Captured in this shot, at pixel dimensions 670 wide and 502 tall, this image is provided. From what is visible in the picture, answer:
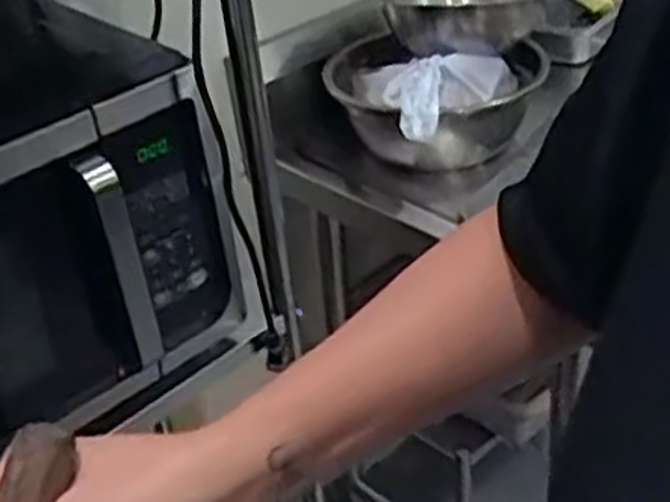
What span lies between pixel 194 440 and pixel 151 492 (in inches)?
1.22

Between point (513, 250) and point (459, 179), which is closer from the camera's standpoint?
point (513, 250)

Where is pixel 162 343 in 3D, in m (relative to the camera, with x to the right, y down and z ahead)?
(-0.143, 0.077, 0.793)

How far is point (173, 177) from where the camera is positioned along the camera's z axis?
30.45 inches

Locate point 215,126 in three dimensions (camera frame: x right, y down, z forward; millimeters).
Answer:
(-98, -103, 783)

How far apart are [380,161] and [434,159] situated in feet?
0.23

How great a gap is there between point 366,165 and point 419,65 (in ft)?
0.47

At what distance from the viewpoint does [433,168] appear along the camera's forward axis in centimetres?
119.7

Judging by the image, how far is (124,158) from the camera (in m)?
0.72

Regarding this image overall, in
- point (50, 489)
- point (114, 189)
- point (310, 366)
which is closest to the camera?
point (50, 489)

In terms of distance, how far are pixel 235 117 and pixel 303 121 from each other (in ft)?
1.39

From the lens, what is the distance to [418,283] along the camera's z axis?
1.456 feet

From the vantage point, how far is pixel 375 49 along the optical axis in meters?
1.27

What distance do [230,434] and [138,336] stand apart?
0.41m

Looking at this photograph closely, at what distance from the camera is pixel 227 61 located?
0.77 meters

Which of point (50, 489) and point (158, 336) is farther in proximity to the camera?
point (158, 336)

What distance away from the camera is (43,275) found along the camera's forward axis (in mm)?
695

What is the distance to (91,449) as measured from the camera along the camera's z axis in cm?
37.2

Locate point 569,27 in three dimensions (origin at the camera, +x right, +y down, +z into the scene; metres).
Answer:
(0.343, -0.327, 1.376)

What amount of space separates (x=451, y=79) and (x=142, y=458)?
84.9 centimetres

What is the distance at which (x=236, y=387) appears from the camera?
0.89 meters

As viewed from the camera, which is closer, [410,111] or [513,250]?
[513,250]

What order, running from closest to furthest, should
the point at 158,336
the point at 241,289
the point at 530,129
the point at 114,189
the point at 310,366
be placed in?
1. the point at 310,366
2. the point at 114,189
3. the point at 158,336
4. the point at 241,289
5. the point at 530,129
